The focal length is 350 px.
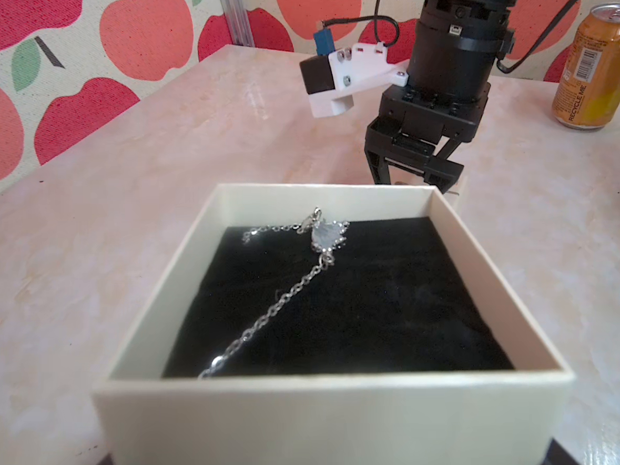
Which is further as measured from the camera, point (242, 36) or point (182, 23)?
point (242, 36)

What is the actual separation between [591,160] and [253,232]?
405 millimetres

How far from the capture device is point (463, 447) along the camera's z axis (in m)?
0.062

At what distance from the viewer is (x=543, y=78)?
0.533 m

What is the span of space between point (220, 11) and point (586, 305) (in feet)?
2.597

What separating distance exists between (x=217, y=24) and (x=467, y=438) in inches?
33.07

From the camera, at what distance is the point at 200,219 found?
12.2 centimetres

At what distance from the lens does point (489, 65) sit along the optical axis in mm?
201

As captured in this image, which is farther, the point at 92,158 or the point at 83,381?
the point at 92,158

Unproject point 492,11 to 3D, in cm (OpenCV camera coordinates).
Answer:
(10.2, -11.5, 18.2)

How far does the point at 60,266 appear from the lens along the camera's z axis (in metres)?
0.379

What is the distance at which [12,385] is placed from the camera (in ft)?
0.988

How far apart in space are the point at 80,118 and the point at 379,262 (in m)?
0.614

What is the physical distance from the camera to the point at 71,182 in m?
0.474

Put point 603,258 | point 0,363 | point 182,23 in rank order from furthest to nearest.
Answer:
point 182,23 → point 0,363 → point 603,258

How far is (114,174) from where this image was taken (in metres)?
0.472

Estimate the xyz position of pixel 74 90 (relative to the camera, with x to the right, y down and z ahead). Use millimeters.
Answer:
(-354, -203, 555)

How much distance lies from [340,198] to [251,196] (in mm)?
35

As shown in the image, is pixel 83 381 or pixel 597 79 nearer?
pixel 83 381

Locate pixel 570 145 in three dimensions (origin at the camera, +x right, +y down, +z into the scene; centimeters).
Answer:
(30.0, -9.3, 37.9)

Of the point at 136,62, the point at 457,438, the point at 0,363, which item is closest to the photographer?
the point at 457,438

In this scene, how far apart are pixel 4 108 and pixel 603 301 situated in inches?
27.68

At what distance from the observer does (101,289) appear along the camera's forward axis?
1.150 ft
